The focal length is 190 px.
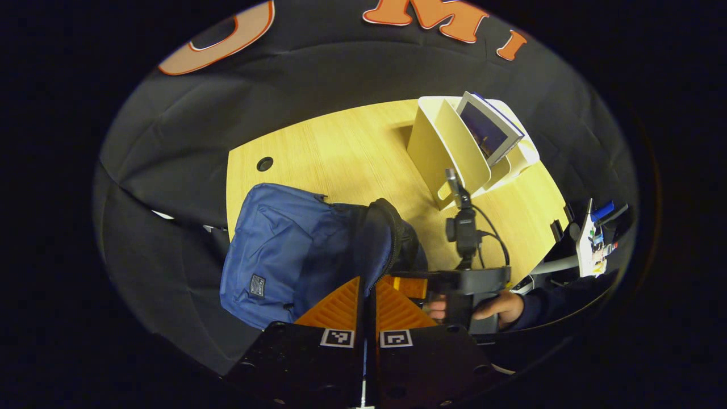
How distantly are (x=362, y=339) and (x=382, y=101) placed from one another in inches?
25.20

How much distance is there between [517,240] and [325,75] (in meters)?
0.736

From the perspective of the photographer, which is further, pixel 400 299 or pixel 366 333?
pixel 400 299

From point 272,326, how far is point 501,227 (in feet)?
1.723

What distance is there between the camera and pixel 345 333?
6.6 centimetres

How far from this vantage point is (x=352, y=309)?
0.095 metres

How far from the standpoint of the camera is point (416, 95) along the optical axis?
47.0 centimetres

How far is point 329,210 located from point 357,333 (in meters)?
0.330

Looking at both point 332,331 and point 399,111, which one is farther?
point 399,111

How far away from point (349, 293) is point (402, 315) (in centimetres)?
4.3

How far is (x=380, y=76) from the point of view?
1.256 feet

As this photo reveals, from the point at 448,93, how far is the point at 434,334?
0.670 meters

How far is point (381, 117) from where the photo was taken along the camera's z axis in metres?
0.510

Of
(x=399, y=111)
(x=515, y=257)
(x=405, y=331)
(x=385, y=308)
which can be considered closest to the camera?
(x=405, y=331)

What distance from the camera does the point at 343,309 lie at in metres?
0.094

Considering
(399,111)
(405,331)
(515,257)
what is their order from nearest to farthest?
(405,331), (515,257), (399,111)

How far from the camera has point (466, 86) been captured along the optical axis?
1.287 feet

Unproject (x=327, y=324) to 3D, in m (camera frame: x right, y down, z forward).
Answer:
(-0.020, 0.072, 0.077)

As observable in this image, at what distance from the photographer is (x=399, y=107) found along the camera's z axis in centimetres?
51.2

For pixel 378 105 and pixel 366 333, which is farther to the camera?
pixel 378 105

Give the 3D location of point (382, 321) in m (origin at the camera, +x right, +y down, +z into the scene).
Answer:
(0.010, 0.072, 0.082)

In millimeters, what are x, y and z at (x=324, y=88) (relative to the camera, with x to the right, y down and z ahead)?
(-113, -385, 410)

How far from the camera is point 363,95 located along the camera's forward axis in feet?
1.510
